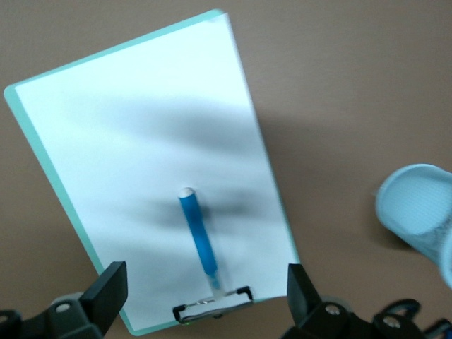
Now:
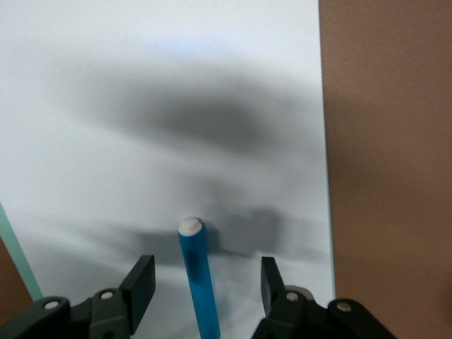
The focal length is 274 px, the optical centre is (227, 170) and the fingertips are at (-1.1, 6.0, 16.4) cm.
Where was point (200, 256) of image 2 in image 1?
[194, 211]
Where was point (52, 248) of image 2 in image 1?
[101, 221]
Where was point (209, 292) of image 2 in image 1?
[205, 237]
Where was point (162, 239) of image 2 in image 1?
[169, 204]
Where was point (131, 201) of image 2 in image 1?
[146, 181]
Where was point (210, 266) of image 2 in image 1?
[203, 219]
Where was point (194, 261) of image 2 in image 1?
[191, 214]
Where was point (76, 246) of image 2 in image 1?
[117, 216]
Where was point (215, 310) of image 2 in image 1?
[210, 249]
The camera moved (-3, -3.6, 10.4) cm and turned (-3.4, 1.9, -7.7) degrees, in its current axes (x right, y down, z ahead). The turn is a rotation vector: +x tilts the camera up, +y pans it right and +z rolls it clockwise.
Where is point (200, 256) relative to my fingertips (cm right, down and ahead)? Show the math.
Match in image 1: (194, 211)
Lens distortion: small
With the camera's turn undone = (194, 211) rotated by (3.4, -1.9, 7.7) degrees = (181, 189)
Shift in y = 189 - 256 = -67 px
Pixels from centre = 189 - 170 = 19 px
Depth = (focal length * move down - pixels from centre * move ahead) / shift = (274 * (-3.6) - 19 * 10.4) / (-67) = (-986.4 - 197.6) / (-67) = -1184 / (-67) = 17.7 cm
Right of the camera = (x - centre x) * depth / focal length = (200 - 227) * 17.7 / 274 = -1.7 cm
Down from the camera = (y - centre y) * depth / focal length = (256 - 170) * 17.7 / 274 = 5.6 cm
Offset = (right, down, depth) - fingertips = (-1.7, 5.6, 17.7) - (-1.1, 6.0, 16.4) = (-0.6, -0.4, 1.3) cm
Between the fingers? maybe
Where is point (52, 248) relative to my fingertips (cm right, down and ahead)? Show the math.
Match in image 1: (101, 221)
Lens distortion: small
With the camera's turn undone = (101, 221) rotated by (3.4, -1.9, 7.7) degrees = (86, 187)
Shift in y = 187 - 248 = -61 px
Pixels from centre = 187 - 170 = 17 px
Depth = (focal length * move down - pixels from centre * move ahead) / shift = (274 * (-3.6) - 17 * 10.4) / (-61) = (-986.4 - 176.8) / (-61) = -1163.2 / (-61) = 19.1 cm
Right of the camera ~ -12.4 cm
Down from the camera ~ 5.5 cm
Offset = (right, down, depth) - fingertips = (-12.4, 5.5, 19.1) - (-1.1, 6.0, 16.4) = (-11.3, -0.5, 2.7) cm
Between the fingers? no
